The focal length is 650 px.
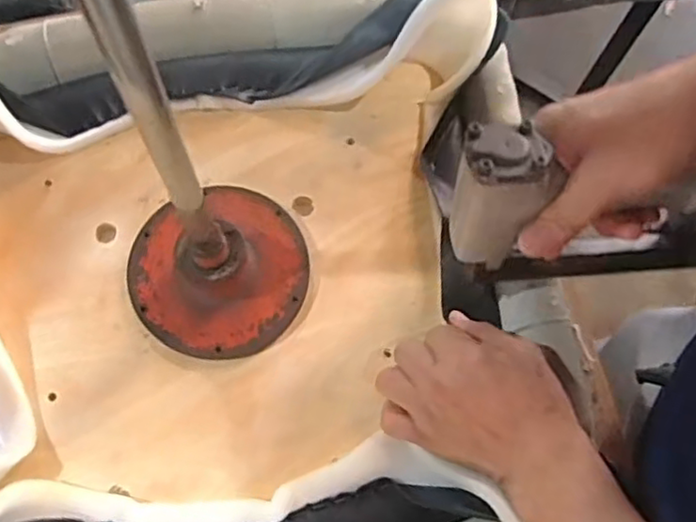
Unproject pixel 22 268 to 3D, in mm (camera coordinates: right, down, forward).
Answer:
(-279, 7, 529)

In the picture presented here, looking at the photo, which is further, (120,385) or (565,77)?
(565,77)

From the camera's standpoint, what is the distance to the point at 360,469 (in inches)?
18.40

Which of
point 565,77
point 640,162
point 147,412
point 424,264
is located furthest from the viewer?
point 565,77

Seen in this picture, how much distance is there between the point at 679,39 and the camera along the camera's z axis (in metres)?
2.063

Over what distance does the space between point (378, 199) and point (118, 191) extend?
22.4cm

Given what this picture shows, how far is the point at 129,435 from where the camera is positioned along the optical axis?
1.574 feet

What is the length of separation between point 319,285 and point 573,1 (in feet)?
2.671

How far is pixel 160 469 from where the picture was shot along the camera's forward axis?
0.470 metres

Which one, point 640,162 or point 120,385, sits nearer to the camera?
point 640,162

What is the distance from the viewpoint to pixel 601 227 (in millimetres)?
451

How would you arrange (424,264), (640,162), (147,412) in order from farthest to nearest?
(424,264), (147,412), (640,162)

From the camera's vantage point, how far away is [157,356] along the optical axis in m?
0.501

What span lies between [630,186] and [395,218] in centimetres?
20.2

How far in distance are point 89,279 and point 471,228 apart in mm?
308

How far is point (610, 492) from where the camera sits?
0.408 m

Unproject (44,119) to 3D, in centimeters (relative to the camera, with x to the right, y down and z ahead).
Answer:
(-27.4, -12.6, 57.0)

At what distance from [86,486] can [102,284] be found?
162mm

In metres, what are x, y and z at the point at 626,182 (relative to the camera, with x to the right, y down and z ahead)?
(0.159, -0.043, 0.400)

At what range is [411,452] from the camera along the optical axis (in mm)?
471

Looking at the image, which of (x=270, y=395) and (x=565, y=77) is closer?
(x=270, y=395)

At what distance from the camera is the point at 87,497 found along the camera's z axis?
453 millimetres

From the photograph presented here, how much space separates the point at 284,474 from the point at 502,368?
0.177 meters
